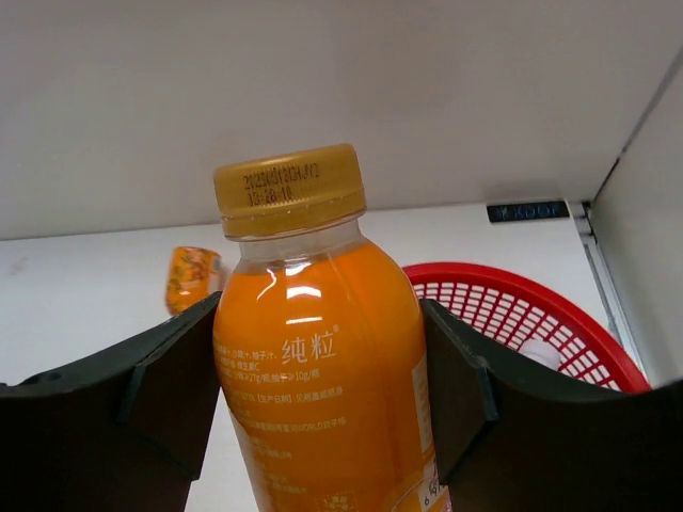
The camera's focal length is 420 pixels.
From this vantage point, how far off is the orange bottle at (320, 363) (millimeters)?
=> 103
